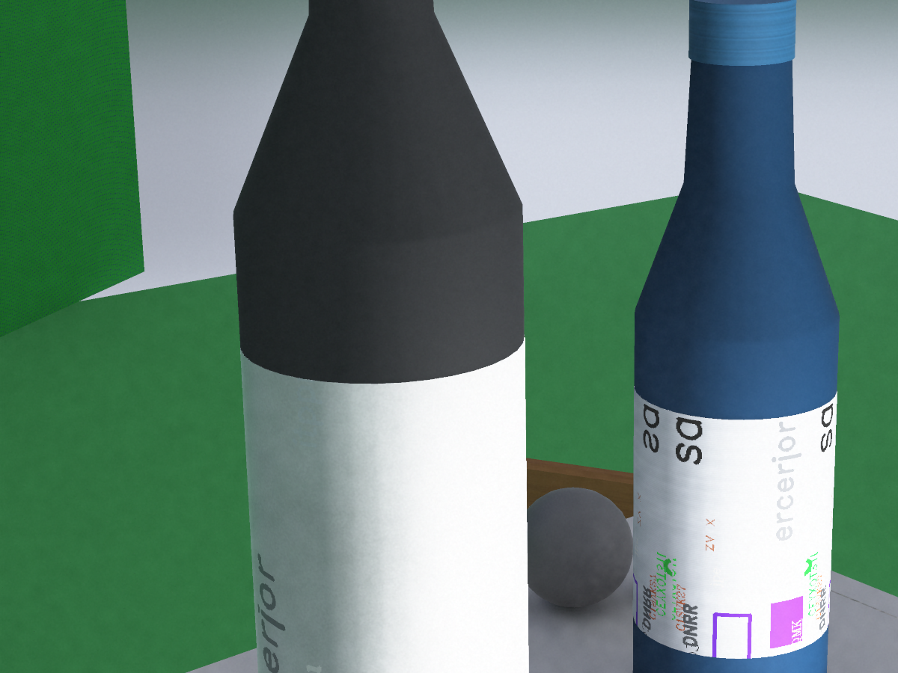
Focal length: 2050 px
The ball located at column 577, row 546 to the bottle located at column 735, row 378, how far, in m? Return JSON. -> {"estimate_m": 0.15}
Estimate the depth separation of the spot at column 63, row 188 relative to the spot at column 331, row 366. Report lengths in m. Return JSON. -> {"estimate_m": 5.15}
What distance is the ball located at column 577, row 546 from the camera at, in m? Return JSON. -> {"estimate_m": 0.71}
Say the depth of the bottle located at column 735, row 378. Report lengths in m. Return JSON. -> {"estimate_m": 0.58}
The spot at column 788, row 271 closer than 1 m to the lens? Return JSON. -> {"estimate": true}
